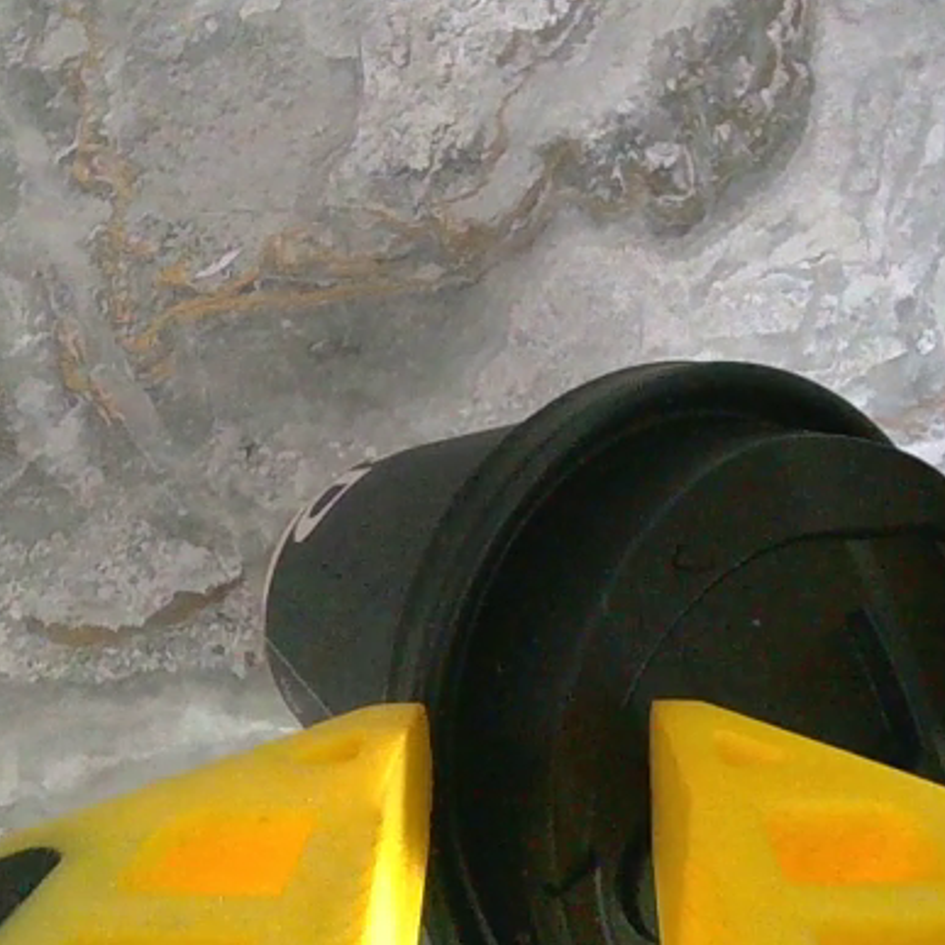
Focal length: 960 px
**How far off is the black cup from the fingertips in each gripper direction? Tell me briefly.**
The black cup is 18 mm right, 16 mm up and 15 mm forward.

